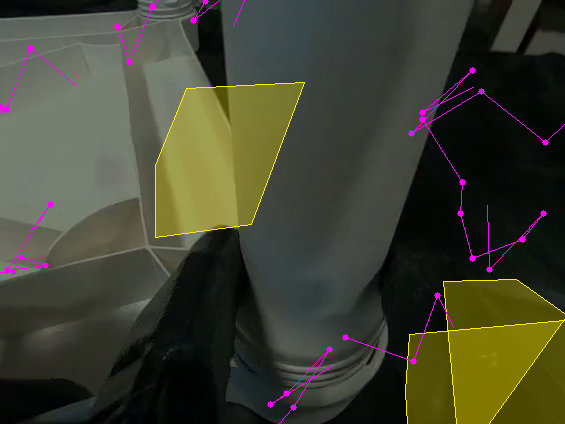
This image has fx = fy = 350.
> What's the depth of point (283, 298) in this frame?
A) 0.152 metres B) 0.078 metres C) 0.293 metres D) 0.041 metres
B) 0.078 metres
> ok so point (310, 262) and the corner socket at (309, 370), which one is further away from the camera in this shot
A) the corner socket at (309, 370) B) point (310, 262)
A) the corner socket at (309, 370)
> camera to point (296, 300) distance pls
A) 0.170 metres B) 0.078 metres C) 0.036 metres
B) 0.078 metres
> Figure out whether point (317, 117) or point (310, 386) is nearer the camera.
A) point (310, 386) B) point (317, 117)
B) point (317, 117)
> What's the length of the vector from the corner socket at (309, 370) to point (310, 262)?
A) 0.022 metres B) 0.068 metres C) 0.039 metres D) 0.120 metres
C) 0.039 metres
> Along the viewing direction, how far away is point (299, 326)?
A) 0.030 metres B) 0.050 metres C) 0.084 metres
C) 0.084 metres
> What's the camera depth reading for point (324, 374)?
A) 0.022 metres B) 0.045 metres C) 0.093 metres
C) 0.093 metres
